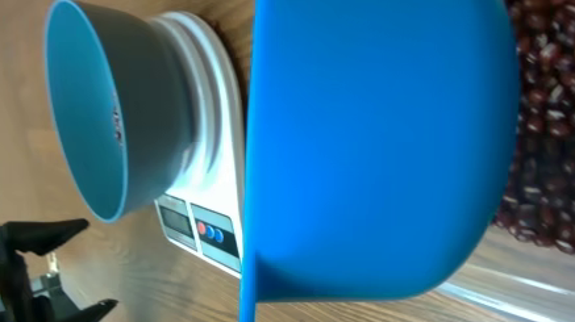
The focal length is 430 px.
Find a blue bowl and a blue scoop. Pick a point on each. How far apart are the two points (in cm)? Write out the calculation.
Blue bowl: at (116, 80), depth: about 25.8 cm
Blue scoop: at (384, 86), depth: about 8.5 cm
Offset across the image: about 12.1 cm
Depth offset = 25.8 - 8.5 = 17.3 cm
Distance = sqrt(offset across the image^2 + depth offset^2) = sqrt(12.1^2 + 17.3^2) = 21.1 cm
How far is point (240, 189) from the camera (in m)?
0.334
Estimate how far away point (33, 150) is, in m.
0.999
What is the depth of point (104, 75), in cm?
38.7
